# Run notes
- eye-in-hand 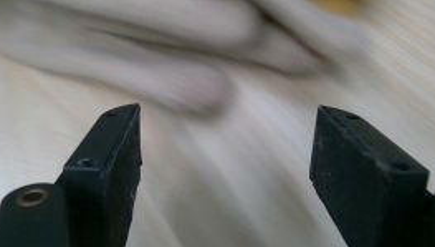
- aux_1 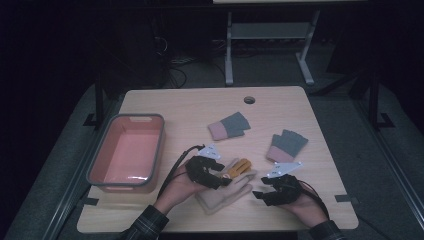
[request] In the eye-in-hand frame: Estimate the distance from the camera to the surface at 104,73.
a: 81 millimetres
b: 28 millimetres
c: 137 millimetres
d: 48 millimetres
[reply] c
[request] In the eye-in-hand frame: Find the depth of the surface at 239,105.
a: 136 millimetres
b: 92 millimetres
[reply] a
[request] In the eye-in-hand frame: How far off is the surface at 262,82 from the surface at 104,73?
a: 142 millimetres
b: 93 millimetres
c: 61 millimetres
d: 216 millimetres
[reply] c
